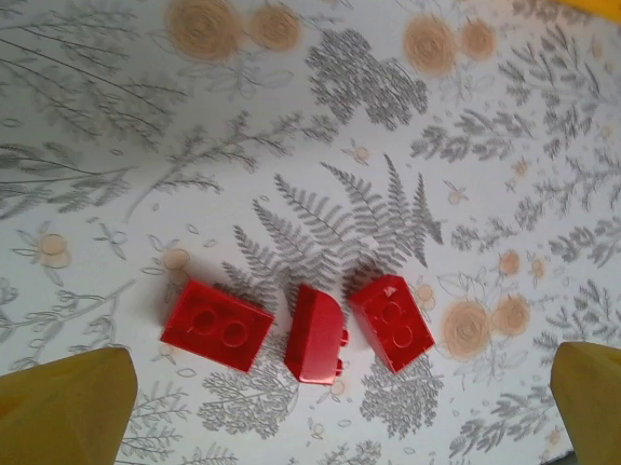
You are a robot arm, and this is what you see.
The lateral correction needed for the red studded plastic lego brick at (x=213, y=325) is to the left.
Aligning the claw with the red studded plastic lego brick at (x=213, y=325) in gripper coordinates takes 63 mm to the left and 71 mm down.
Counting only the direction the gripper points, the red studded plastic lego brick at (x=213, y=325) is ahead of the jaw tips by 94 mm.
